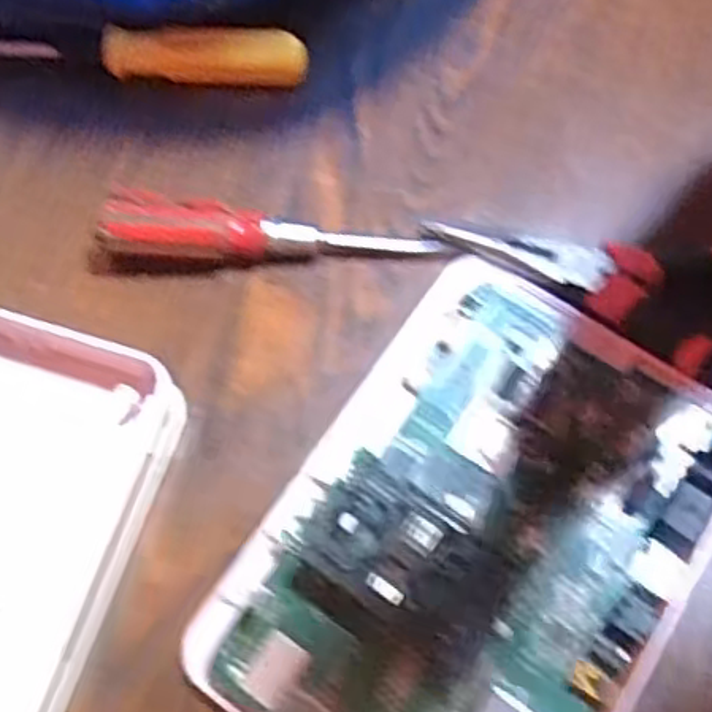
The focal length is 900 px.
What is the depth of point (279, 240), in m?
0.330
